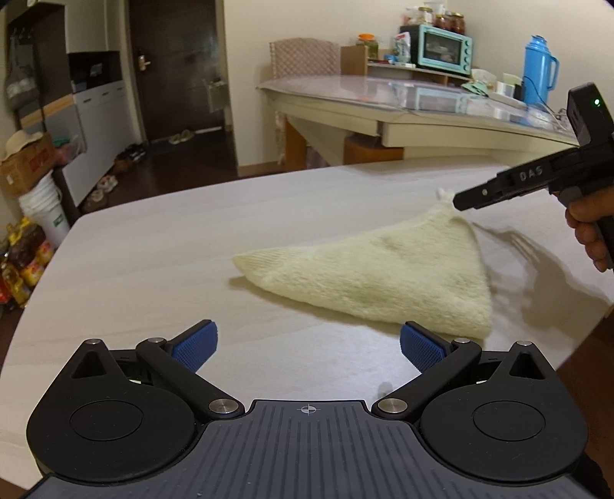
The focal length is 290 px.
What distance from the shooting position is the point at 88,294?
0.725ft

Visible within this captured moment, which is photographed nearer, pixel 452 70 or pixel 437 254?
pixel 437 254

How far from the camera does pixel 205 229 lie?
0.30m

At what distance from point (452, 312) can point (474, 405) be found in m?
0.14

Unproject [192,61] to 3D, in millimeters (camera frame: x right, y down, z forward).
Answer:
(-1237, -2067, 2426)

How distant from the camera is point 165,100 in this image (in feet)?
8.59

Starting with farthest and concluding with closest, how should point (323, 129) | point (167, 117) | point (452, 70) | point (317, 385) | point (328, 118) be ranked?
point (167, 117)
point (452, 70)
point (323, 129)
point (328, 118)
point (317, 385)

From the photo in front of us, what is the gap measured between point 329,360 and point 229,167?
83.38 inches

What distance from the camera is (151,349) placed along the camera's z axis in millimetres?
86

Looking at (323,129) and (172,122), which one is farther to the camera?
(172,122)

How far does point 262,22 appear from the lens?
130.5 cm

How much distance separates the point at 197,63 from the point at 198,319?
3263mm

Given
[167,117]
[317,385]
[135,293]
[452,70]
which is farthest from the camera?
[167,117]

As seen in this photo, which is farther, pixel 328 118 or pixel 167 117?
pixel 167 117

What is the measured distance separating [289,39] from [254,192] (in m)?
1.51

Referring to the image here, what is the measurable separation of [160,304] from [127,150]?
2960 mm

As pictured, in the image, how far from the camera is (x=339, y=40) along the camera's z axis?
1.44 meters

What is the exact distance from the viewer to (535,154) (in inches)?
20.75

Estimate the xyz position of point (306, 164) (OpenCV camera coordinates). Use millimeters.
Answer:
(-3, -350, 1109)

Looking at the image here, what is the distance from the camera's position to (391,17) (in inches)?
54.41

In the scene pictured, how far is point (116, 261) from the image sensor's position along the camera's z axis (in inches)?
10.29

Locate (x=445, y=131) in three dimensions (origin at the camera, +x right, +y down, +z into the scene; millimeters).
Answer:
(243, -211, 431)

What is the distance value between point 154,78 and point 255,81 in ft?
6.08
